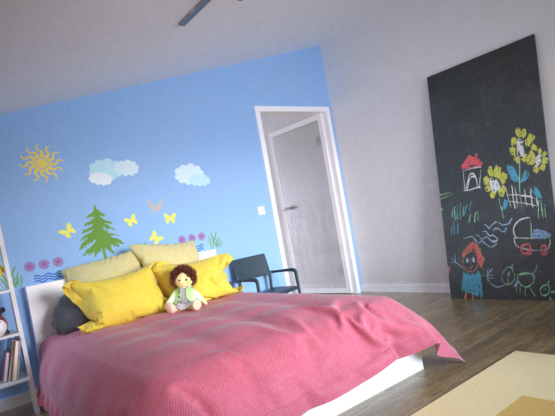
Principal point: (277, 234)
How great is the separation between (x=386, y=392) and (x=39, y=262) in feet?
8.50

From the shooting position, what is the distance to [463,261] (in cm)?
420

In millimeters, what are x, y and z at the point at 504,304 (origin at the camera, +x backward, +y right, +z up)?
(-3758, 1781, -551)

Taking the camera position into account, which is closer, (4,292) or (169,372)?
(169,372)

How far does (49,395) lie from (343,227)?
137 inches

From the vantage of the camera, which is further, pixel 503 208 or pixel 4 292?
pixel 503 208

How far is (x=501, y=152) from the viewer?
388cm

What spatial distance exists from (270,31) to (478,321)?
2790mm

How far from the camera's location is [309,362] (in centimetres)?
216

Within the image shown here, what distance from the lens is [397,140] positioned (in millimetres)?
4791

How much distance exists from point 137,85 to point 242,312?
93.3 inches

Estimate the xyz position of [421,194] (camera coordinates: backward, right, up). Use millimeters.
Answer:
(-4666, 1399, 391)

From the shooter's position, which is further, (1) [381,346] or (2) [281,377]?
(1) [381,346]

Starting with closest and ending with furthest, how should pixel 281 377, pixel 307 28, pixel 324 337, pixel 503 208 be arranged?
pixel 281 377, pixel 324 337, pixel 503 208, pixel 307 28

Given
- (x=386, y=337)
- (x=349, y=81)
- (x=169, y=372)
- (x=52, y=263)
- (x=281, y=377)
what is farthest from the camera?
(x=349, y=81)

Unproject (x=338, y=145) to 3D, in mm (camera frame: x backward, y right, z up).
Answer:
(-5428, 690, 1001)

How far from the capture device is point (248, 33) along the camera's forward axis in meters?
3.77

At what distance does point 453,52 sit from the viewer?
4.19m

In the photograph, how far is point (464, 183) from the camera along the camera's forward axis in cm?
415

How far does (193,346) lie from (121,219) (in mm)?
2045

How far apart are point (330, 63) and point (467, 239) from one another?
2504 millimetres

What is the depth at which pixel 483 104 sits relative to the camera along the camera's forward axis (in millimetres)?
3973

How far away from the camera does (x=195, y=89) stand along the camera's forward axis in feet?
14.4
